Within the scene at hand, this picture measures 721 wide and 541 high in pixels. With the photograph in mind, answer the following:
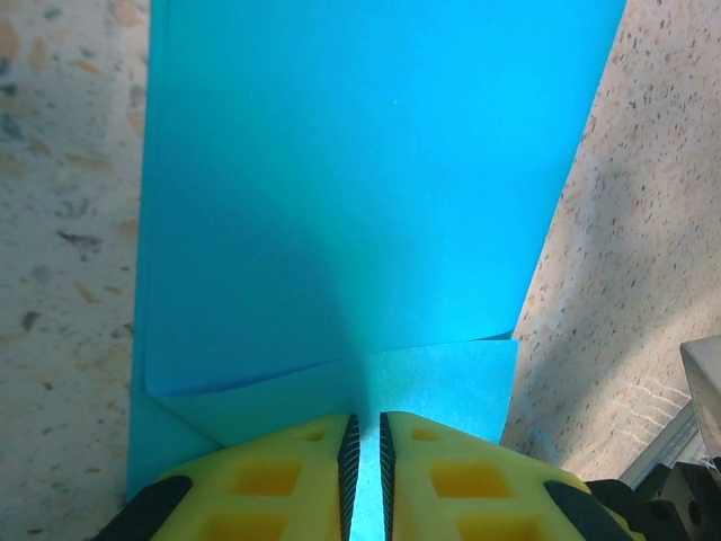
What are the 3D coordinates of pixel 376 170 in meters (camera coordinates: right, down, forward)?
(0.003, -0.017, 0.076)

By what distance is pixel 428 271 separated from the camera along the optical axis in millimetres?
93

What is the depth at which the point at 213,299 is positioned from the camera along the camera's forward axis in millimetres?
64

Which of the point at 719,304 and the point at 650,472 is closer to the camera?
the point at 719,304

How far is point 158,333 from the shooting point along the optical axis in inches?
2.38

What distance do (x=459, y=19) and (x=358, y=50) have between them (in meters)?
0.02

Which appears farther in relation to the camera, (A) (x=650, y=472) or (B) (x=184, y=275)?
(A) (x=650, y=472)

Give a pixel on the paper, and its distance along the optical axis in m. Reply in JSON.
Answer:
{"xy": [362, 169], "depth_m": 0.074}

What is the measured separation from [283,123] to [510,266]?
0.07m

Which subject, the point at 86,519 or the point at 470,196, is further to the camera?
the point at 470,196

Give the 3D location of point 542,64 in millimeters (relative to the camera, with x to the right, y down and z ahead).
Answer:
(40, -45, 95)

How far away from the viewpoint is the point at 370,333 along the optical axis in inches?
3.44

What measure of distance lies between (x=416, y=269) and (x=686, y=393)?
0.37 meters

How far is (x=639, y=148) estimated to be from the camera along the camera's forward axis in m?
0.14

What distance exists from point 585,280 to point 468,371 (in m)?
0.06

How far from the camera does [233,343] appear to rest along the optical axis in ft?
0.23

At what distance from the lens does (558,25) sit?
0.09m

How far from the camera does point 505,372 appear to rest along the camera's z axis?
12.8 cm
